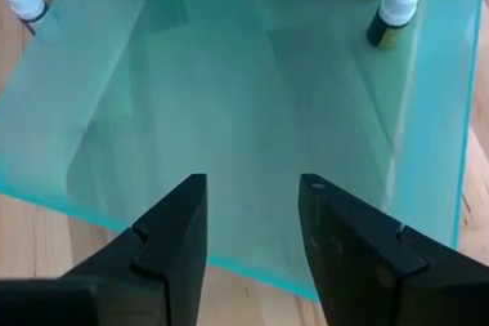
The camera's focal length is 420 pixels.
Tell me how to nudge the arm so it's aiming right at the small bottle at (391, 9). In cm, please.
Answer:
8.2 cm right, then 3.2 cm up.
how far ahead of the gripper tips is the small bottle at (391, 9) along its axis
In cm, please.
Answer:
13.4 cm.
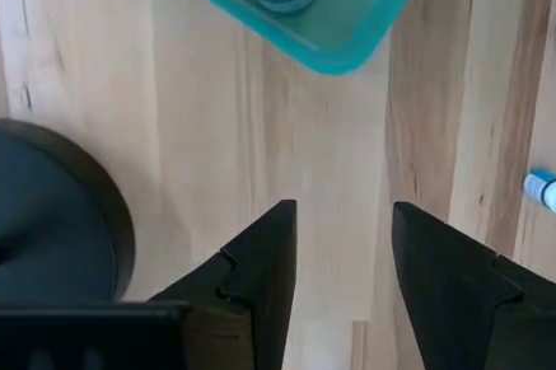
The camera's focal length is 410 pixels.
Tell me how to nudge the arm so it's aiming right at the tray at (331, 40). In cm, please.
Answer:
0.1 cm left, then 3.5 cm up.
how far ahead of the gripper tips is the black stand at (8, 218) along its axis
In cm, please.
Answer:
10.5 cm.
